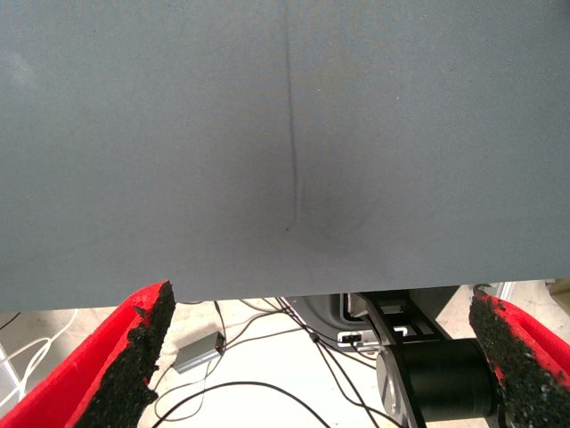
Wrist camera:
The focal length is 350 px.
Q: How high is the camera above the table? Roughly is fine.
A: 250 mm.
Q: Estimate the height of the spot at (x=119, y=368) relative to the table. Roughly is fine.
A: 199 mm.
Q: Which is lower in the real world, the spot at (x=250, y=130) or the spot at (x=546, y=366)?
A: The spot at (x=250, y=130).
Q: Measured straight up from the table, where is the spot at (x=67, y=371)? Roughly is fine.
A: 201 mm.
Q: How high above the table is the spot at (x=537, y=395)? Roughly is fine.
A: 203 mm.
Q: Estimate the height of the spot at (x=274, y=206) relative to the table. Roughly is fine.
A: 0 mm.
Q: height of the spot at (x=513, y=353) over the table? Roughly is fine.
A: 193 mm.
